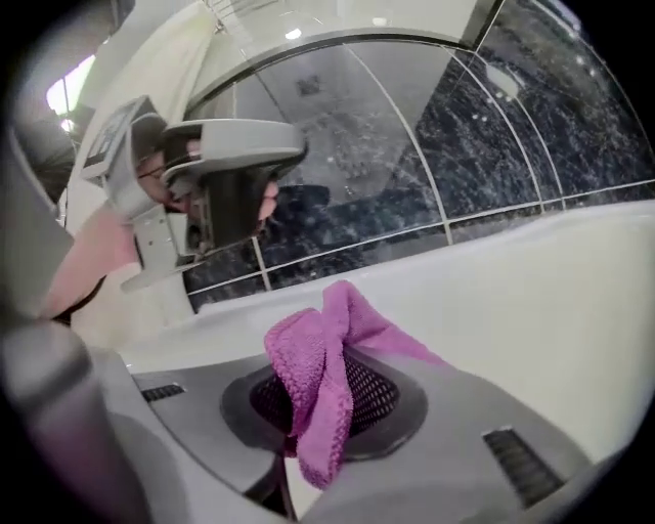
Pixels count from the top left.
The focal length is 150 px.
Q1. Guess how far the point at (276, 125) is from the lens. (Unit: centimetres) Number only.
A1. 8.7

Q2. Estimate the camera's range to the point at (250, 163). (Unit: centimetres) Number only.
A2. 9.4

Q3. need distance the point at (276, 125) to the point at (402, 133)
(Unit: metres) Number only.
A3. 0.144

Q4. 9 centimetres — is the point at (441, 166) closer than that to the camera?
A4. No

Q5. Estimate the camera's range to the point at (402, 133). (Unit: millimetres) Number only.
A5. 138

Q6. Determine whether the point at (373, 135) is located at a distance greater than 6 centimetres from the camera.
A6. Yes

